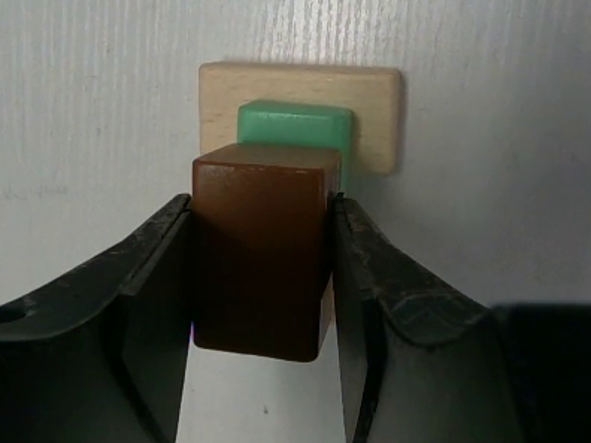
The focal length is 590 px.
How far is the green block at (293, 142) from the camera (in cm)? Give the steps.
Real size: about 3.2 cm
Endpoints: (237, 137), (351, 149)
Size in the image = sqrt((351 - 237)^2 + (149 - 137)^2) = 115 px
Depth = focal length * real size / size in the image = 590 * 3.2 / 115 = 16.4 cm
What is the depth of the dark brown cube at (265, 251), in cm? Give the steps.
Real size: about 3.0 cm
Endpoints: (198, 247), (327, 256)
Size in the image = sqrt((327 - 198)^2 + (256 - 247)^2) = 129 px
Depth = focal length * real size / size in the image = 590 * 3.0 / 129 = 13.7 cm
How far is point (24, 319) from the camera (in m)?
0.072
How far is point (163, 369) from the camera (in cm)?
10.5
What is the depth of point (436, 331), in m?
0.067
